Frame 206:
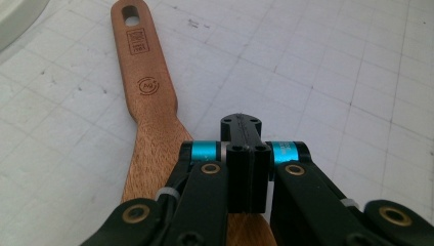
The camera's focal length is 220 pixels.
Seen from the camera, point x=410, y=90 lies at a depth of 0.137 m.
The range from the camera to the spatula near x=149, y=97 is 0.115 m.
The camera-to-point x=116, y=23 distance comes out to 0.140 m.
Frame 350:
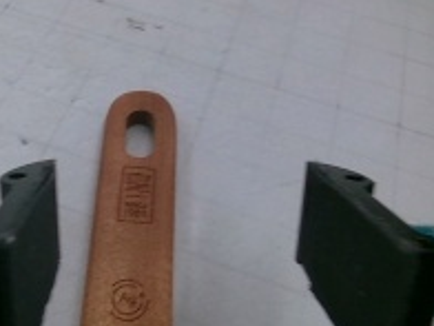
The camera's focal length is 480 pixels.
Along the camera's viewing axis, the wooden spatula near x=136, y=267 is 0.136 m out.
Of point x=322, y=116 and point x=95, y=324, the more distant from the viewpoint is point x=322, y=116.
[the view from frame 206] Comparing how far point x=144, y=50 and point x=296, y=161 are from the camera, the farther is point x=144, y=50.
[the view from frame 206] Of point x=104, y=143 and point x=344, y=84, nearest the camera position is point x=104, y=143.
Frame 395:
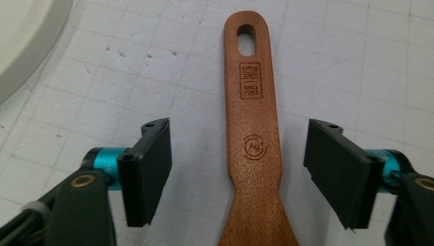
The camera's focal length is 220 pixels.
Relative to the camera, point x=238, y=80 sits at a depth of 0.113 m.
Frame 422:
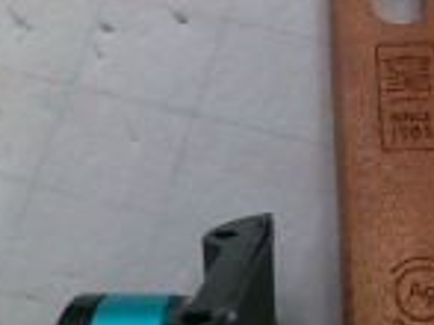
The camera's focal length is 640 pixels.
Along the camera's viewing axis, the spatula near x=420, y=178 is 0.102 m out.
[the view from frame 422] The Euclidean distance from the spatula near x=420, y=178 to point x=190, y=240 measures 0.041 m.
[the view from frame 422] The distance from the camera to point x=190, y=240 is 0.114 m.
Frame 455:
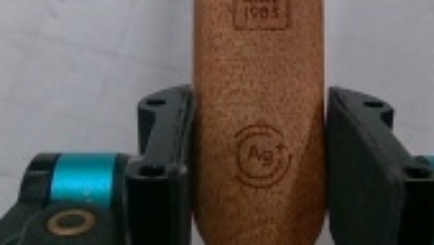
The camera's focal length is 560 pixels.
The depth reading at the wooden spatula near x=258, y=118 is 0.094 m.
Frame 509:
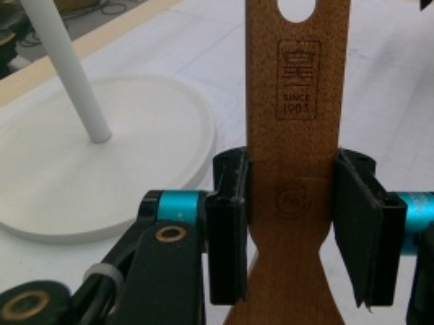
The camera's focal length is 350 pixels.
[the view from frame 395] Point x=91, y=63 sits 0.127 m from the camera.
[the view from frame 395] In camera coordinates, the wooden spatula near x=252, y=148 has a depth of 0.103 m.
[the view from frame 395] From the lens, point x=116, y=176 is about 0.070 m away.
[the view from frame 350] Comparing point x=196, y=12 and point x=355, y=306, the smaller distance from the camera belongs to point x=355, y=306.
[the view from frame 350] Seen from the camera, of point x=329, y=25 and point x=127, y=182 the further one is point x=329, y=25.
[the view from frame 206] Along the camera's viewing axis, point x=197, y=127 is 0.118 m out.
